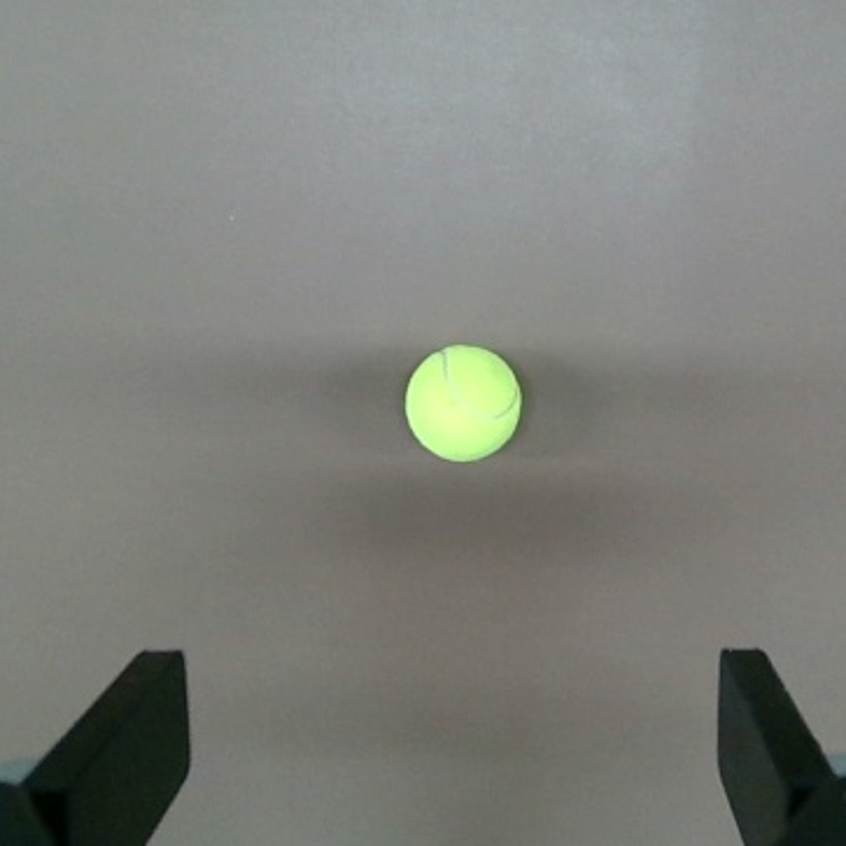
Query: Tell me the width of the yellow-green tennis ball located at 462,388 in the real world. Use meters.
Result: 0.059 meters
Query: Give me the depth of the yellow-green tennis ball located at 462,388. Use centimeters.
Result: 46.2 centimeters
